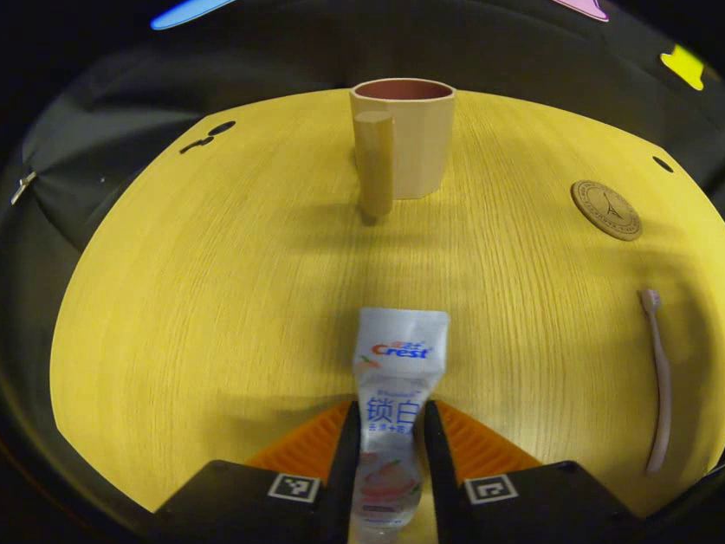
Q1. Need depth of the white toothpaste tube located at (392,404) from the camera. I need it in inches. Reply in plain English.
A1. I'd say 4.5 inches.

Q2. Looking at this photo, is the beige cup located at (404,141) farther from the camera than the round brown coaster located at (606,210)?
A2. no

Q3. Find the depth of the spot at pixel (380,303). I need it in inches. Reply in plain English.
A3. It's roughly 6.7 inches from the lens.

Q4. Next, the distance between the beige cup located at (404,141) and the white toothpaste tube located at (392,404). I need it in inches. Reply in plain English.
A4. 7.0 inches or so.

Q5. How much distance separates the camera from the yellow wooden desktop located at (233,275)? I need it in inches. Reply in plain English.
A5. Close to 7.8 inches.

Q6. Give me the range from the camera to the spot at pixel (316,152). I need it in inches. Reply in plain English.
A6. Looks like 11.0 inches.

